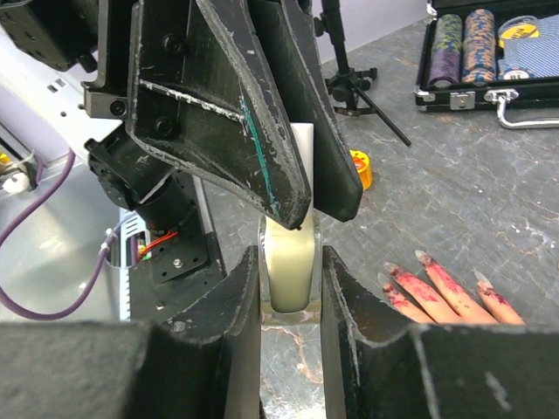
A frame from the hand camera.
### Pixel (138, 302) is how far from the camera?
440 millimetres

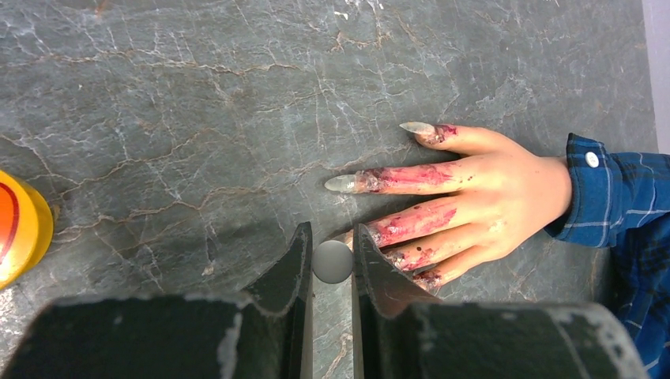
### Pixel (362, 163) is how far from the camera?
191 millimetres

